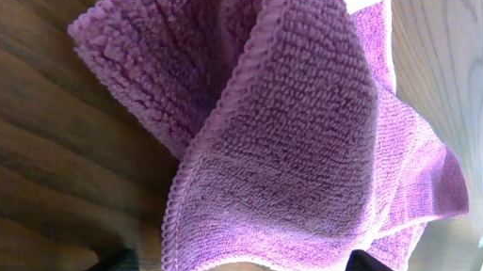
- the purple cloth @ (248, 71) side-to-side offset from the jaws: Right by 0.3 cm.
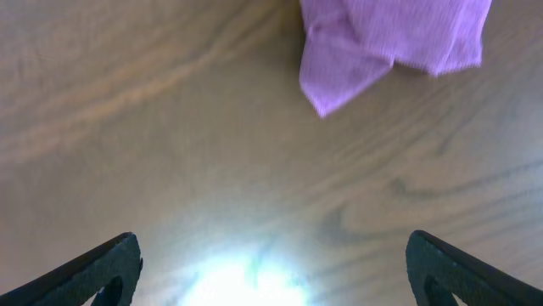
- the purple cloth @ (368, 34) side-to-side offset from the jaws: Right by 8.9 cm.
